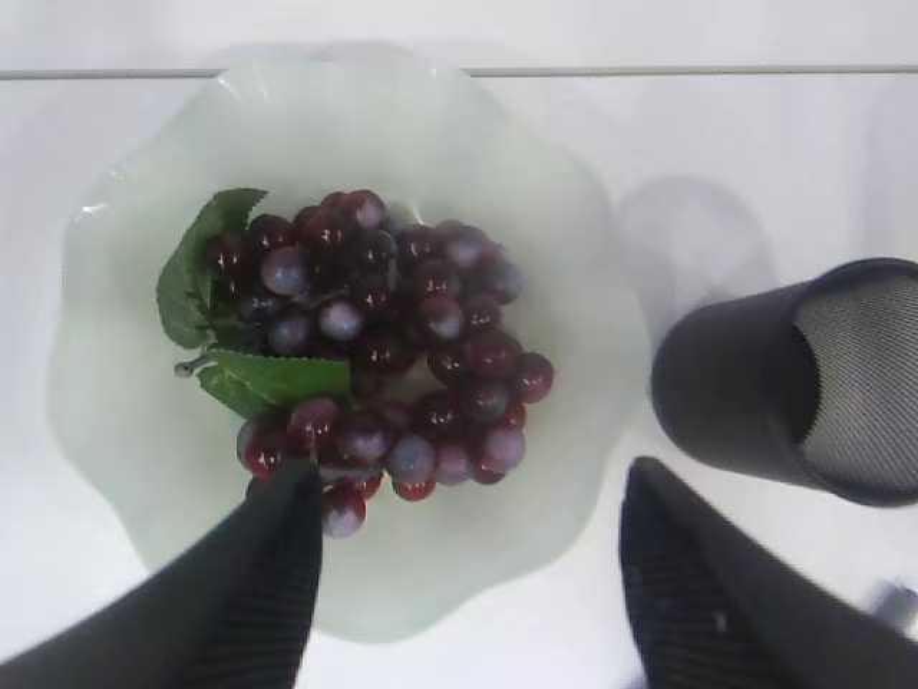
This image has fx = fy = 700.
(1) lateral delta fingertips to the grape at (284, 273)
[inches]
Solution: About 2.6 inches to the left, I think.
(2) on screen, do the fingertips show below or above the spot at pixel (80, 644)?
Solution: In the frame, the fingertips are above the spot at pixel (80, 644).
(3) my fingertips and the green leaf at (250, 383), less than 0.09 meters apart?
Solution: nope
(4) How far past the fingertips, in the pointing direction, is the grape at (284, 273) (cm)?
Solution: Roughly 14.5 centimeters ahead of the tips.
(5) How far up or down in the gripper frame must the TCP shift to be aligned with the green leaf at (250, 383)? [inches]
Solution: It's 1.5 inches down in the gripper's frame.
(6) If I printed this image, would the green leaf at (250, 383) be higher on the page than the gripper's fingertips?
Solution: Yep.
